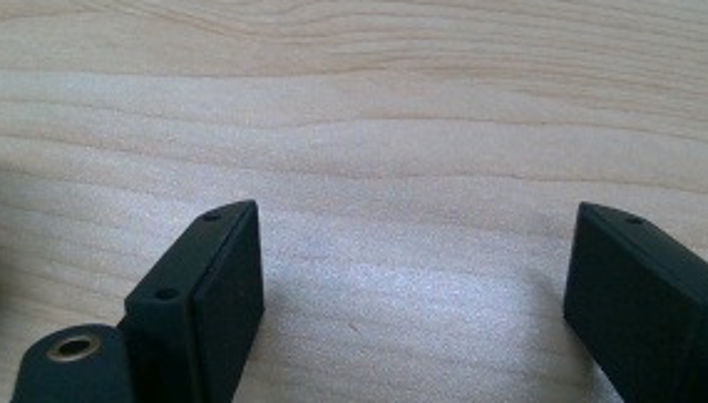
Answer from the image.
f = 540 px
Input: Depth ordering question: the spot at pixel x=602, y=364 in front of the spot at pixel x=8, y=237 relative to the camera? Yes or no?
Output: yes
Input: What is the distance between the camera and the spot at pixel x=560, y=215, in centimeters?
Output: about 11.9 cm
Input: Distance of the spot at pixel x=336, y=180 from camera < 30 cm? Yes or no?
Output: yes
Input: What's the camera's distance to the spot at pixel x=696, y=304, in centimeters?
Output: about 6.3 cm
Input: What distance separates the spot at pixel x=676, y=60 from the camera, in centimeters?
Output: about 14.2 cm
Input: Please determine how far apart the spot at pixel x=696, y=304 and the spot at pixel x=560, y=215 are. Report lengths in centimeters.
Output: about 5.7 cm
